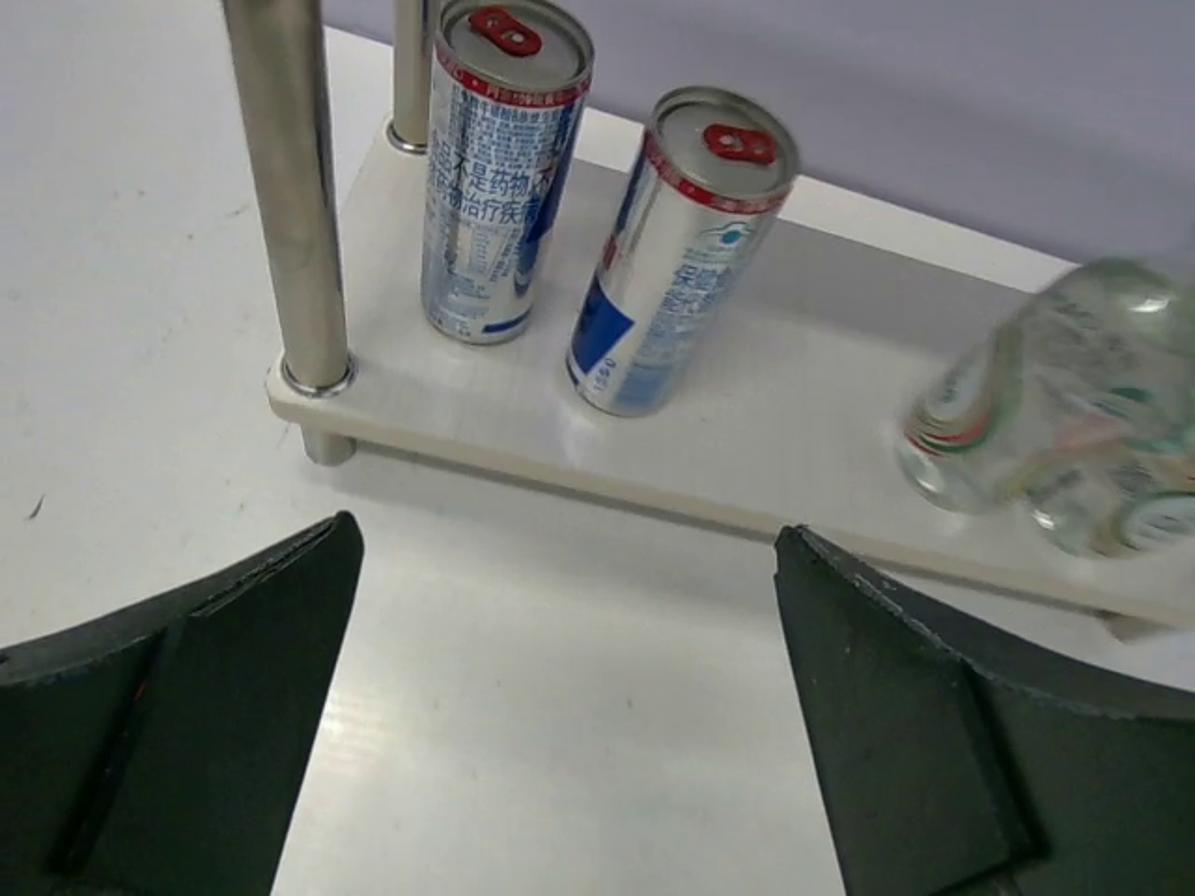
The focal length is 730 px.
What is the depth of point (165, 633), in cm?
8.6
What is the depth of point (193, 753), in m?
0.089
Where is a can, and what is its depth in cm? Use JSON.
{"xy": [512, 64], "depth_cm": 22.9}
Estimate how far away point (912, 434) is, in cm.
34.7
